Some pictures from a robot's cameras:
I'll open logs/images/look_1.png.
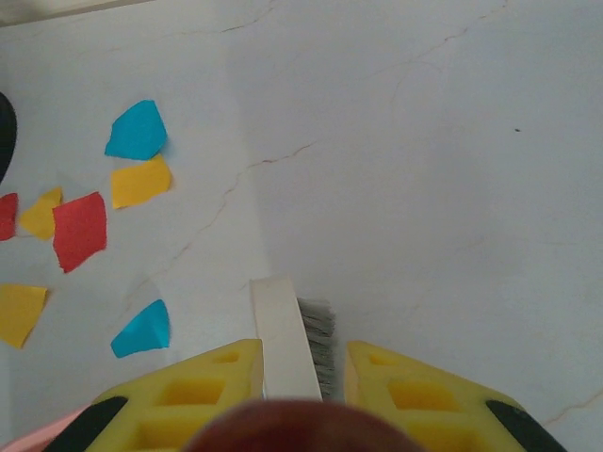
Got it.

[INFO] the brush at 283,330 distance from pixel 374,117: 21.0cm
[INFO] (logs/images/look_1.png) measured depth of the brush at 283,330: 15.8cm
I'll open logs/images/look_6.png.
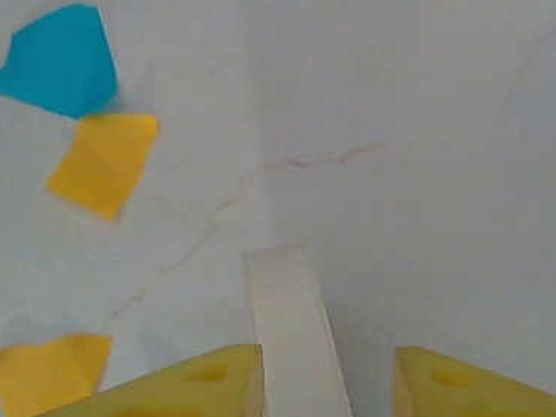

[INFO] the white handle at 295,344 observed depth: 16.5cm
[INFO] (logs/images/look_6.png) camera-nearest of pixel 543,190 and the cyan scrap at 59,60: Pixel 543,190
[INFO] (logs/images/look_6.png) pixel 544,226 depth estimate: 27.0cm
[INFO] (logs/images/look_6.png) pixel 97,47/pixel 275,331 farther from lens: Pixel 97,47
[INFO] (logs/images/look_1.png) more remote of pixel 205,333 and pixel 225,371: Pixel 205,333
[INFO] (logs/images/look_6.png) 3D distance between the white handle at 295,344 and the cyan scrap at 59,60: 22.8cm
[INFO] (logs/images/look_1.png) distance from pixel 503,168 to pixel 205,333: 24.6cm
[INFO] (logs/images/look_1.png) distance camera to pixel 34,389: 27.8cm
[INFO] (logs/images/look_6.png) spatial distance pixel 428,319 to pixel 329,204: 6.9cm
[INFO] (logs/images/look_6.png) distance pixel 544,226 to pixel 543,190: 1.8cm
